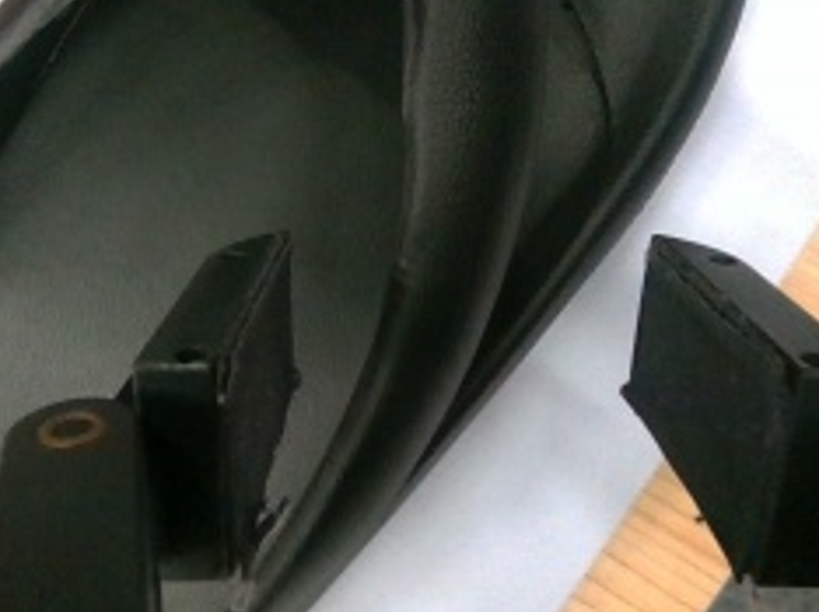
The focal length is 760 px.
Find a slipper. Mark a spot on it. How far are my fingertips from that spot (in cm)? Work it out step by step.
Where the fingertips would meet: pixel (450, 302), depth ≈ 11.2 cm
Slipper: pixel (358, 43), depth ≈ 13.2 cm
Ahead = object depth − fingertip depth = 13.2 − 11.2 = 2.0 cm
Right of the fingertips ≈ -1.4 cm
Down from the fingertips ≈ -4.4 cm
Total distance = √(ahead² + right² + down²) = √(2.0² + (-1.4)² + (-4.4)²) = 5.0 cm
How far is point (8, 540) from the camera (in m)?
0.053
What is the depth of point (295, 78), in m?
0.132
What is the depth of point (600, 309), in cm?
16.9
